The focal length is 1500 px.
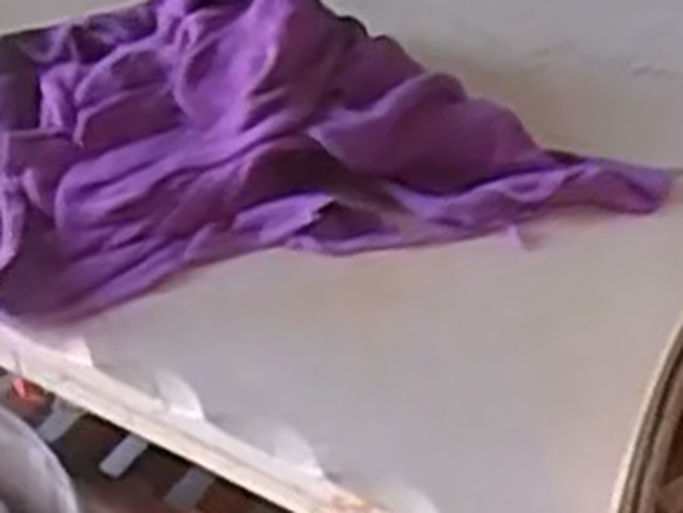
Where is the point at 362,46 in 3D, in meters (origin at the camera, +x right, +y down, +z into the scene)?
(0.010, -0.096, 0.687)

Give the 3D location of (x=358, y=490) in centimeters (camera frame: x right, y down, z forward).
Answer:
(0.6, 8.5, 54.3)

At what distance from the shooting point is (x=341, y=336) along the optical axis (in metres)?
0.601

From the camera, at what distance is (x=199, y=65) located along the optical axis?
0.656 meters

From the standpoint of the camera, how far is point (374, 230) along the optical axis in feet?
2.104

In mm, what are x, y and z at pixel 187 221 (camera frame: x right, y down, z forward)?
(-65, -15, 634)

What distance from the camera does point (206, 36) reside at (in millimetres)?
664

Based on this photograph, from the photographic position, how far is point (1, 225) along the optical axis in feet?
2.032

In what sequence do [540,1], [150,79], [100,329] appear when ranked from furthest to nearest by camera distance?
[540,1] → [150,79] → [100,329]

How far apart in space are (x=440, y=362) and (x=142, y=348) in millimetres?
119

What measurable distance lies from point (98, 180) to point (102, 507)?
0.417 meters

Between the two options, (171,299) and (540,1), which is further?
(540,1)

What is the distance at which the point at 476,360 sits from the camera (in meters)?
0.603

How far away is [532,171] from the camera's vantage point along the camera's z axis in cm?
65.2

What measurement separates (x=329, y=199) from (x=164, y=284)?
7.9cm

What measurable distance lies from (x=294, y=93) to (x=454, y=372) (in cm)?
14.5

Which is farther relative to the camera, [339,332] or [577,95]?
[577,95]

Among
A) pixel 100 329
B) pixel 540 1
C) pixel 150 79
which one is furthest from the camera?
pixel 540 1

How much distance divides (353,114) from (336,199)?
0.122 ft

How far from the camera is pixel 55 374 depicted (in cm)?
60.1

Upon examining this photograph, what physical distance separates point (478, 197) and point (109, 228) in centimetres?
15.8

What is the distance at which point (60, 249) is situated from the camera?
615 millimetres
